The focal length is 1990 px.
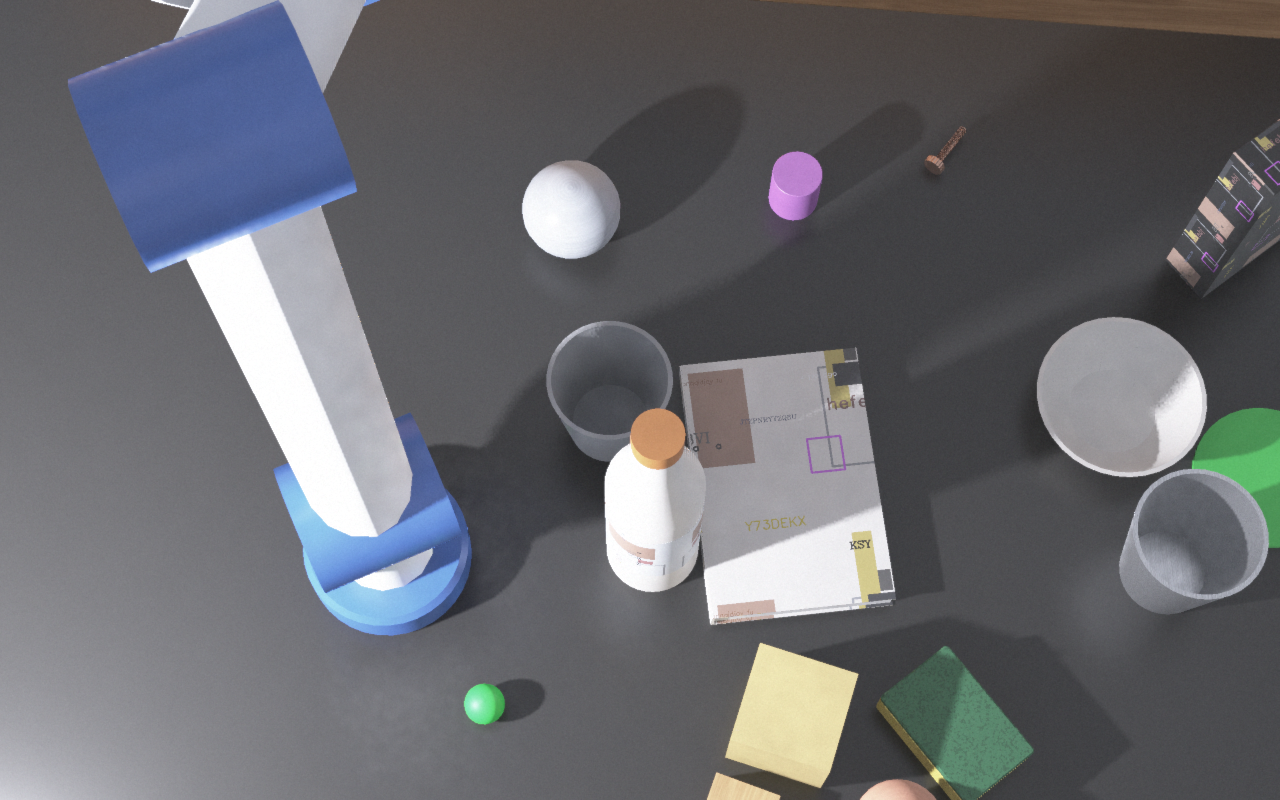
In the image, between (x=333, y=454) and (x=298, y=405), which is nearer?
(x=298, y=405)

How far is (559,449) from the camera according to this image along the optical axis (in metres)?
1.33

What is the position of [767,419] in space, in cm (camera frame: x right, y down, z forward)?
(8.5, 1.3, 132.1)

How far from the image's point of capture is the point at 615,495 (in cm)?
116.5

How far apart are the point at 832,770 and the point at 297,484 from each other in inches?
15.16

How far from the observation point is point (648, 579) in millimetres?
1270

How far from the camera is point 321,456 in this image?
103.1 cm

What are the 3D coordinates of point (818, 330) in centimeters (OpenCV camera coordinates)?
(12.2, -4.8, 136.2)

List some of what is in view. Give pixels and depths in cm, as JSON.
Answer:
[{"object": "cup", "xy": [607, 384], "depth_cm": 134.2}, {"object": "sponge", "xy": [954, 727], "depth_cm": 124.0}]

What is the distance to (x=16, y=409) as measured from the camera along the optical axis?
1.34 metres

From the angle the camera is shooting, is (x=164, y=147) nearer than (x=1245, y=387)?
Yes

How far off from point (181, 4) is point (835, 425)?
533mm

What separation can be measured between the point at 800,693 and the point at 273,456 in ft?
1.27

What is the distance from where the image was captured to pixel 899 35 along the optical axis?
1440 millimetres

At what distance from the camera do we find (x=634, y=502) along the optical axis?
45.34 inches

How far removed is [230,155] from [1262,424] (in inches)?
32.49

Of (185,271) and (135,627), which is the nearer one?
(135,627)

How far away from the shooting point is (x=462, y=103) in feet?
4.66
